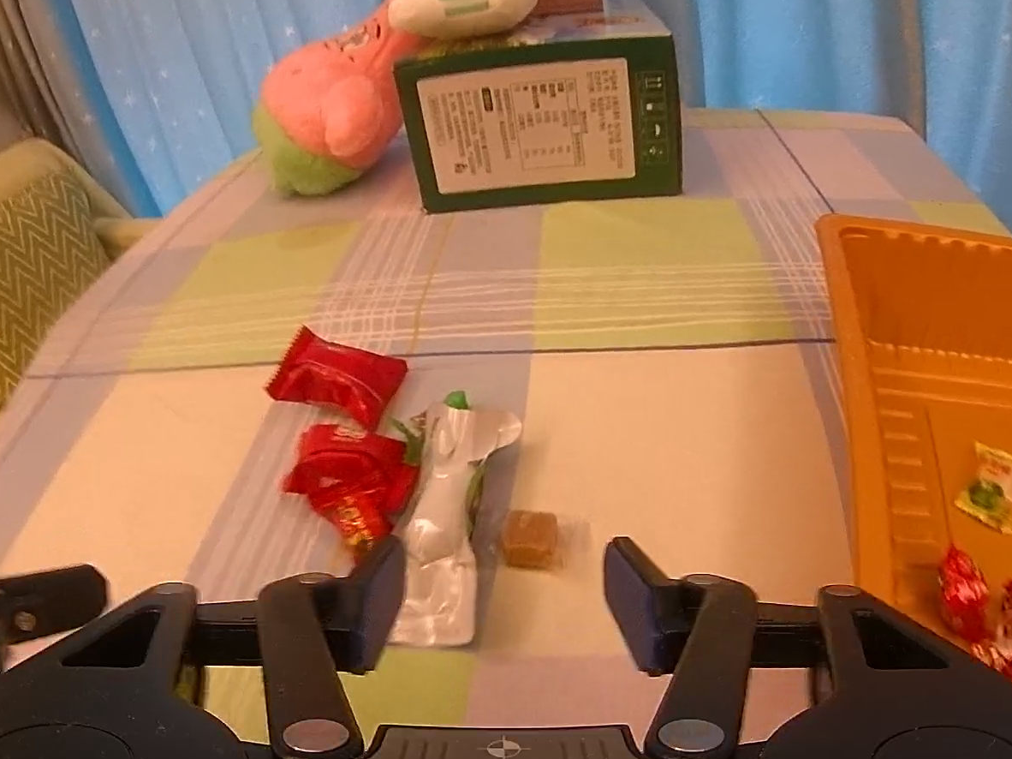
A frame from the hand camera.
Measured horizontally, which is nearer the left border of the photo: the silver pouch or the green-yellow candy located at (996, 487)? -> The silver pouch.
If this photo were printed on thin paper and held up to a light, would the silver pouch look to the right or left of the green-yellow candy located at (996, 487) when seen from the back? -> Right.
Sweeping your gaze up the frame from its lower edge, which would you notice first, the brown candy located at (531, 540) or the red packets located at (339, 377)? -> The brown candy.
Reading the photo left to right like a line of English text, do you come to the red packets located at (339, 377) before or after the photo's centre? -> Before.
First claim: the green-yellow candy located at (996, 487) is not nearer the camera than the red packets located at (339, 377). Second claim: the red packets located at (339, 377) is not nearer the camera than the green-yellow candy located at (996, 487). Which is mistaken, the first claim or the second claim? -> The first claim.
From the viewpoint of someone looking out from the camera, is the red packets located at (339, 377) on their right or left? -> Left.
